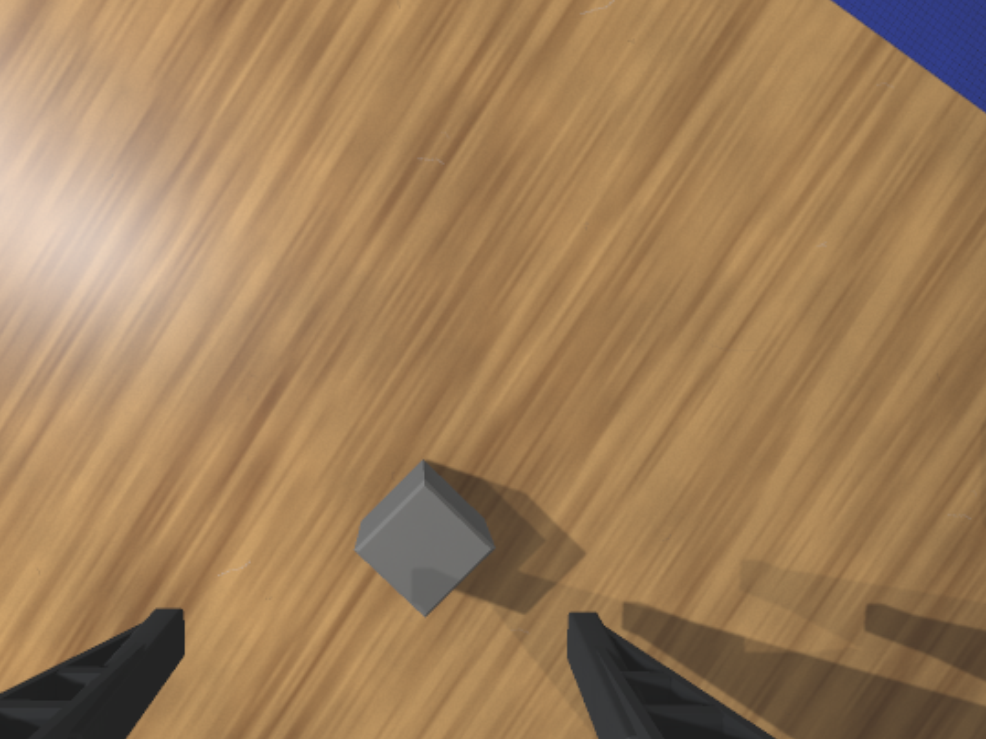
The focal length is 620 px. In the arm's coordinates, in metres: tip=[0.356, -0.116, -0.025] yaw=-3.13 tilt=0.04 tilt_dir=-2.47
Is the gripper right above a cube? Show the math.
Cube: at (423, 538)
Where the gripper would land: (388, 518)
Offset right in the picture ≈ 0.011 m
Offset up in the picture ≈ -0.006 m
Picture right, in the arm's axes = (cos(yaw), sin(yaw)) = (cos(-3.13), sin(-3.13)) = (-1.000, -0.012)
Picture up, in the arm's axes = (-sin(yaw), cos(yaw)) = (0.012, -1.000)
Move = offset right × picture right + offset up × picture up = 0.011 × (-1.000, -0.012) + (-0.006) × (0.012, -1.000) = (-0.011, 0.006) m
Target = tip + move = (0.356, -0.116) + (-0.011, 0.006) = (0.345, -0.110) m
Distance to move = √((-0.011)² + 0.006²) = 0.013 m
Lined up (within 0.02 m)? 0.013 < 0.02, so yes
